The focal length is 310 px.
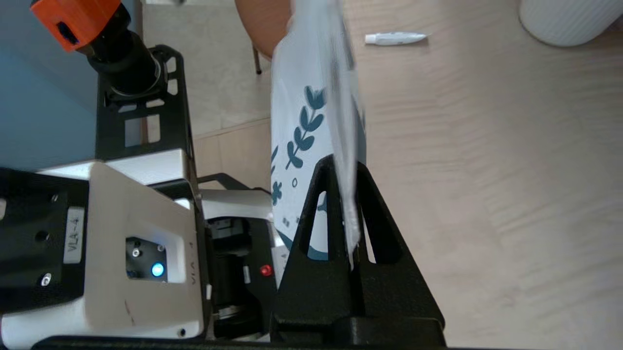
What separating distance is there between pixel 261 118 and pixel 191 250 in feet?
2.839

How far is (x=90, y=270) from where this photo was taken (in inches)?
9.16

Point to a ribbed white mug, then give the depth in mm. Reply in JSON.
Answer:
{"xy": [564, 20], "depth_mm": 322}

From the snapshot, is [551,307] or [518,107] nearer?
[551,307]

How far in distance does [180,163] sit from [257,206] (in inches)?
14.27

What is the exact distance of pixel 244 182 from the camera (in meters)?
1.165

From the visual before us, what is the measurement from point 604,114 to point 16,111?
1.191 meters

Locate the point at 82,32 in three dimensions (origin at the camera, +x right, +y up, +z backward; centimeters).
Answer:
(-29.8, 18.1, -39.9)

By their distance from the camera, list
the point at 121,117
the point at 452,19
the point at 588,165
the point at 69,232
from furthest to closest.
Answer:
the point at 121,117 > the point at 452,19 > the point at 588,165 > the point at 69,232

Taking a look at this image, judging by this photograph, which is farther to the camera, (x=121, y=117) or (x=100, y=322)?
(x=121, y=117)

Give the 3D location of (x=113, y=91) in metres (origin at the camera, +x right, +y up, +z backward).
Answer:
(-0.351, 0.144, -0.541)

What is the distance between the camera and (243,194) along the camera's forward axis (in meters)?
0.866

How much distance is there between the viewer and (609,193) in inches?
11.18

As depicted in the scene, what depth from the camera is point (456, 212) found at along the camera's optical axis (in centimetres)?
29.4

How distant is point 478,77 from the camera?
13.50 inches

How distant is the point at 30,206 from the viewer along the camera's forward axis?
0.741ft

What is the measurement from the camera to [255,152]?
3.937 ft

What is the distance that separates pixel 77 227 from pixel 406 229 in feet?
0.889
